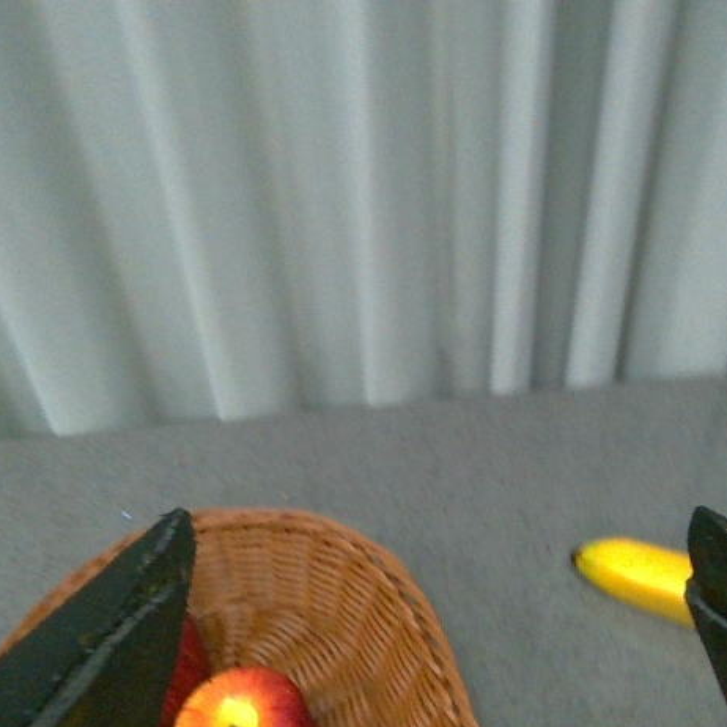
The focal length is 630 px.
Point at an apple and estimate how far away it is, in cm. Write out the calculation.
Position in the image: (249, 712)
Opposite edges: (180, 711), (309, 711)
Apparent span = 309 − 180 = 129 px
Actual span ≈ 5.9 cm
Depth = focal length × actual span / apparent span = 630 × 5.9 / 129 = 28.8 cm
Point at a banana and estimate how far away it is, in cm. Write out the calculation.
Position in the image: (644, 575)
Opposite edges: (627, 602), (649, 544)
Apparent span = √((649 − 627)² + (602 − 544)²) = 62 px
Actual span ≈ 3.8 cm
Depth = focal length × actual span / apparent span = 630 × 3.8 / 62 = 38.6 cm
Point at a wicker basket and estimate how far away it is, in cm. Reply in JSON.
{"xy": [298, 597], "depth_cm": 38.8}
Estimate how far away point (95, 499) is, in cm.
51.5
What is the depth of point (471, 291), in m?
0.575
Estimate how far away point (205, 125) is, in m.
0.462
